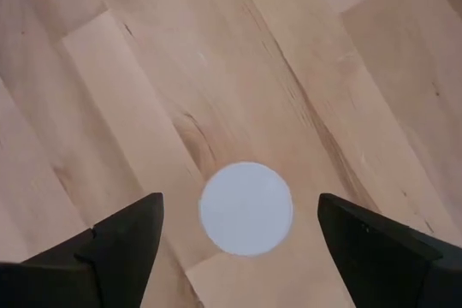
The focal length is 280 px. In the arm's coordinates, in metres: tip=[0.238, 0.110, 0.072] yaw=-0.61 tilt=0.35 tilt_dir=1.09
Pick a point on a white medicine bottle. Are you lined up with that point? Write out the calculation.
White medicine bottle: pixel (245, 210)
Where the gripper would land: (242, 194)
Error right in the picture ~ 0.001 m
Error up in the picture ~ -0.008 m
Picture right, in the arm's axes = (cos(yaw), sin(yaw)) = (cos(-0.61), sin(-0.61)) = (0.820, -0.573)
Picture up, in the arm's axes = (-sin(yaw), cos(yaw)) = (0.573, 0.820)
Move = error right * picture right + error up * picture up = 0.001 * (0.820, -0.573) + (-0.008) * (0.573, 0.820) = (-0.004, -0.007) m
New position = tip + move = (0.238, 0.110) + (-0.004, -0.007) = (0.234, 0.103) m
Distance to move = sqrt((-0.004)**2 + (-0.007)**2) = 0.008 m
Lined up (within 0.02 m)? 0.008 < 0.02, so yes
